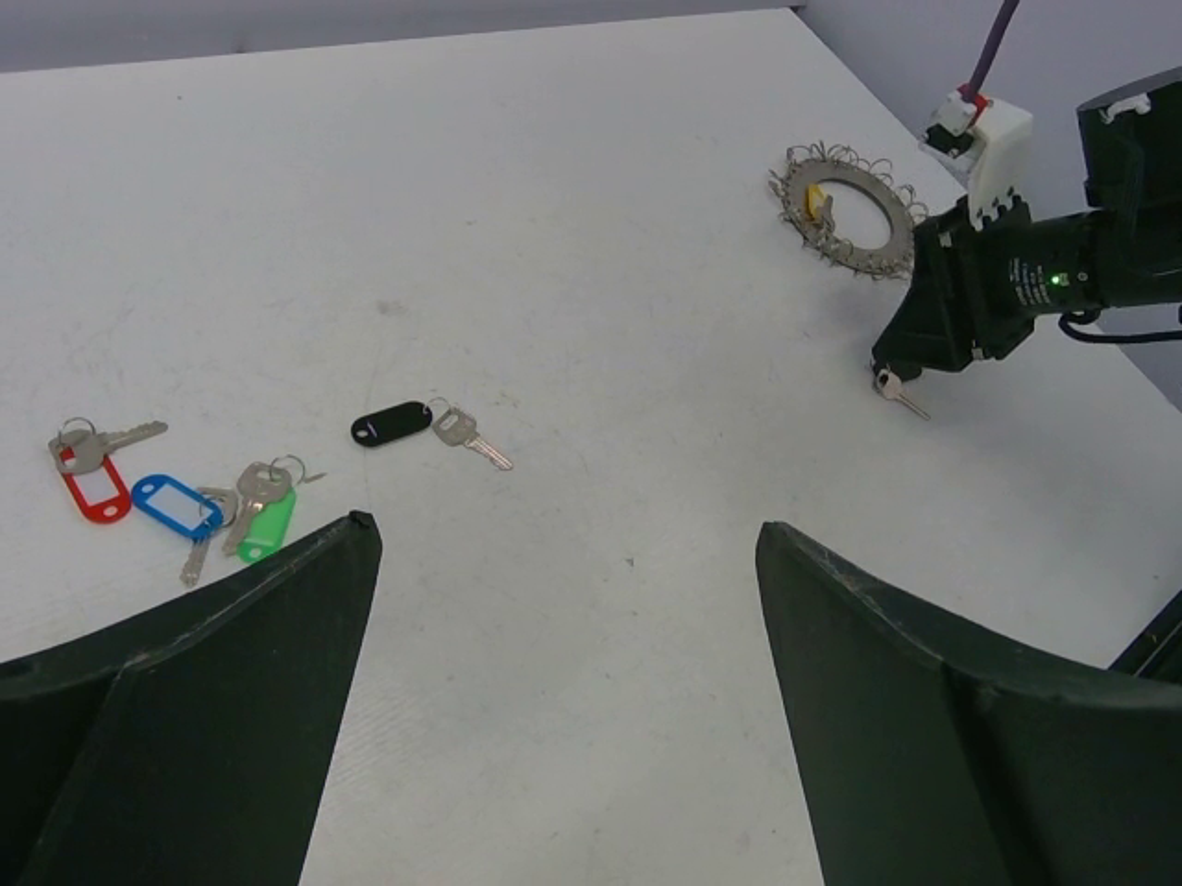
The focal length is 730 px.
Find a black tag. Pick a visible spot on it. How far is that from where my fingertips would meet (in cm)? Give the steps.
Where the fingertips would meet: pixel (562, 535), depth ≈ 14.9 cm
Black tag: pixel (403, 419), depth ≈ 42.7 cm
Ahead = object depth - fingertip depth = 42.7 - 14.9 = 27.8 cm
Right of the fingertips ≈ -10.3 cm
Down from the fingertips ≈ -3.6 cm
Distance = √(ahead² + right² + down²) = √(27.8² + (-10.3)² + (-3.6)²) = 29.9 cm
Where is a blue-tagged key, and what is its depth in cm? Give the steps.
Pixel: (161, 497)
Edge pixels: (136, 483), (216, 528)
Size in pixels = √((216 - 136)² + (528 - 483)²) = 92 px
Real size ≈ 4.9 cm
Depth = focal length · real size / size in pixels = 730 · 4.9 / 92 = 38.9 cm
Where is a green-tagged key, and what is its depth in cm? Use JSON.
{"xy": [268, 526], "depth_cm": 37.6}
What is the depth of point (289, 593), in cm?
10.7
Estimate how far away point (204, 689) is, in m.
0.085
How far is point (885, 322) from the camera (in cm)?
60.4
